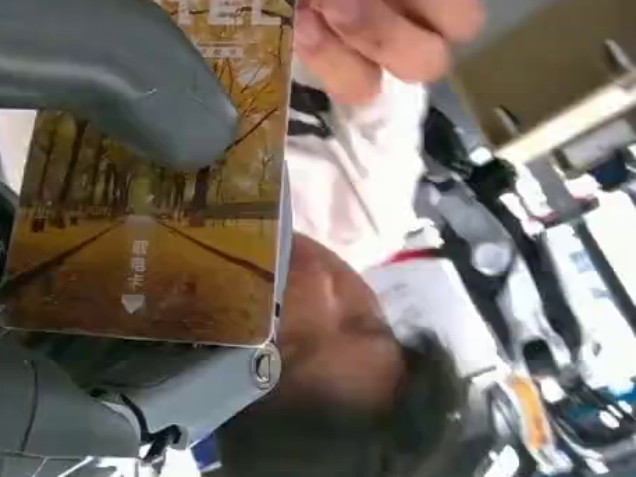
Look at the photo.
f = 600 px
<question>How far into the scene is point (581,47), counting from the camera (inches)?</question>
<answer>Measured from the camera, point (581,47) is 95.4 inches away.</answer>
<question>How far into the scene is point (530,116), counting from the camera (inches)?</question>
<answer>Measured from the camera, point (530,116) is 92.7 inches away.</answer>
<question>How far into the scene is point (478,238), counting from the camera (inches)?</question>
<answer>Measured from the camera, point (478,238) is 62.9 inches away.</answer>
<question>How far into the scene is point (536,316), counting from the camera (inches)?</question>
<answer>Measured from the camera, point (536,316) is 62.9 inches away.</answer>
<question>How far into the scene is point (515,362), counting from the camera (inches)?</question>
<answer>Measured from the camera, point (515,362) is 64.0 inches away.</answer>
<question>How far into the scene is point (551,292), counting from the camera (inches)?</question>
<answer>Measured from the camera, point (551,292) is 66.7 inches away.</answer>
